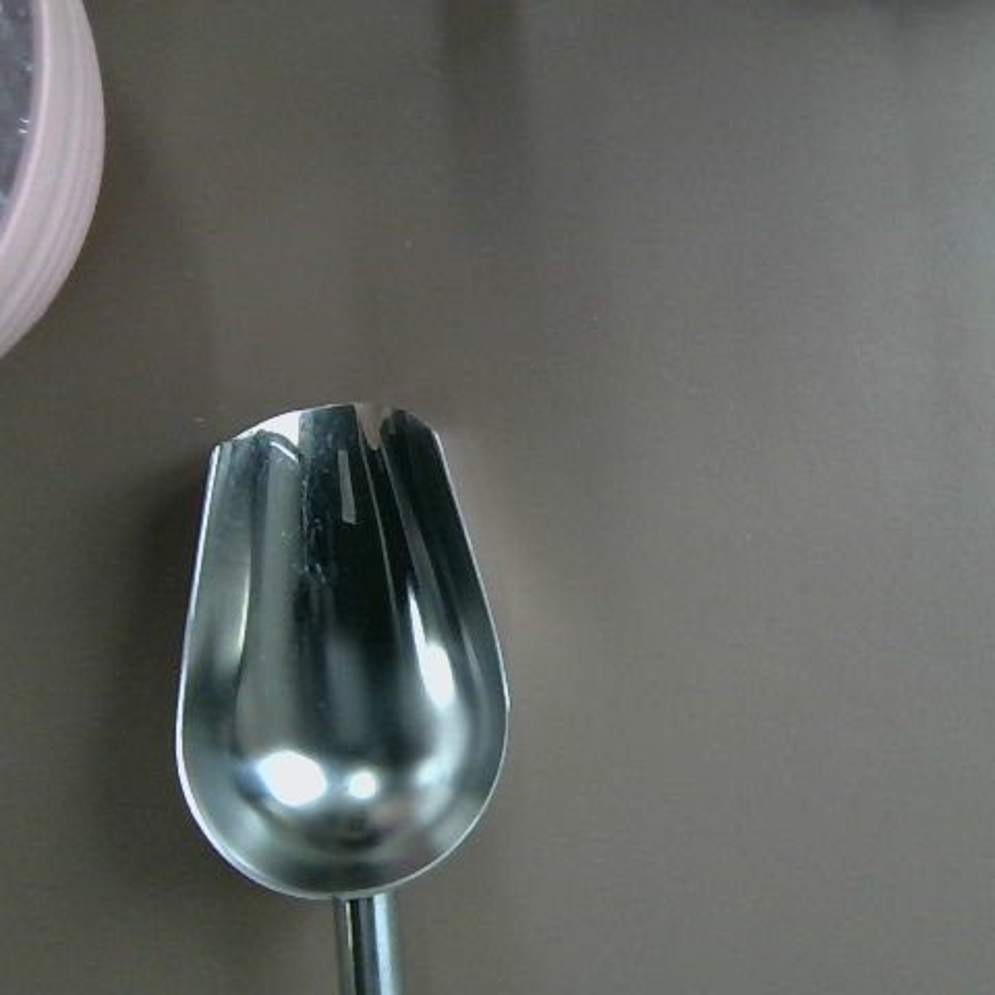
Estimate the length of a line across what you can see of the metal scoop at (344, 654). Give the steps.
Physical size ≈ 15.3 cm
Opposite edges: (333, 902), (356, 405)
Size in pixels = √((356 - 333)² + (902 - 405)²) = 498 px
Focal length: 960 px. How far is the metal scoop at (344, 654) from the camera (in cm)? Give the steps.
Distance from the camera = focal length × physical size / size in pixels = 960 × 15.3 / 498 = 29.5 cm
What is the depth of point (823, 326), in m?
0.32
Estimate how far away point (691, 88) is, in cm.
31.7
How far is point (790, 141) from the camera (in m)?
0.32
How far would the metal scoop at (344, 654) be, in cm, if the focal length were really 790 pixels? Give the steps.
Distance from the camera = focal length × physical size / size in pixels = 790 × 15.3 / 498 = 24.3 cm
